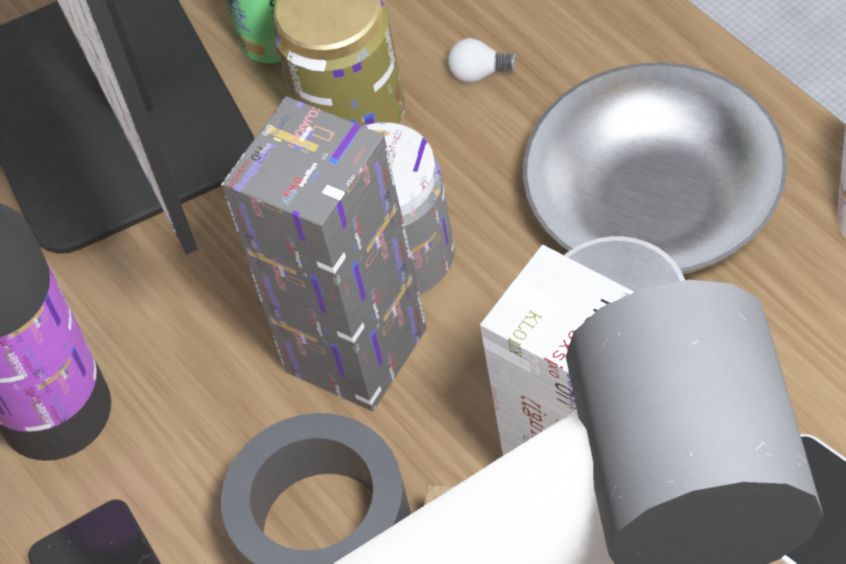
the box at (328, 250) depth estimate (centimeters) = 115
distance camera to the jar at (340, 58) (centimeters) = 134
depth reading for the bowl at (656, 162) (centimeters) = 138
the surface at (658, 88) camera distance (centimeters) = 139
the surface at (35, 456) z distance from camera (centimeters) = 131
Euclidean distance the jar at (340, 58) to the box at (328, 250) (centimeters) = 23
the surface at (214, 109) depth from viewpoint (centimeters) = 145
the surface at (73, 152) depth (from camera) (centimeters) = 144
